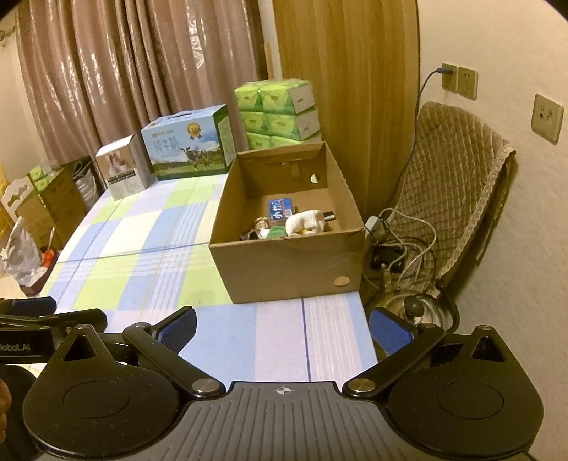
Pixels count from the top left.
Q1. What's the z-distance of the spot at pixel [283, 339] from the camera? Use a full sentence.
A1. The photo places the spot at pixel [283, 339] at a depth of 37.1 cm.

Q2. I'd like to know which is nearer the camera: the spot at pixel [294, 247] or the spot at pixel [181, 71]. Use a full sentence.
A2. Between the spot at pixel [294, 247] and the spot at pixel [181, 71], the one closer to the camera is the spot at pixel [294, 247].

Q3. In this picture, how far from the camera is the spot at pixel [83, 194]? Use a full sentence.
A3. The spot at pixel [83, 194] appears at a camera distance of 137.5 cm.

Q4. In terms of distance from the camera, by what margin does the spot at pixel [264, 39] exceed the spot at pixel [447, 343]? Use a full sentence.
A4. The depth offset of the spot at pixel [264, 39] relative to the spot at pixel [447, 343] is 111.0 cm.

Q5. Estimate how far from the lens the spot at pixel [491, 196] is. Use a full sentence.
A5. The camera sees the spot at pixel [491, 196] at a depth of 49.9 cm.

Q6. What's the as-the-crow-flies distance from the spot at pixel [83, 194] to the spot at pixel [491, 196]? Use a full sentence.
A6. The direct distance between the spot at pixel [83, 194] and the spot at pixel [491, 196] works out to 204.2 cm.

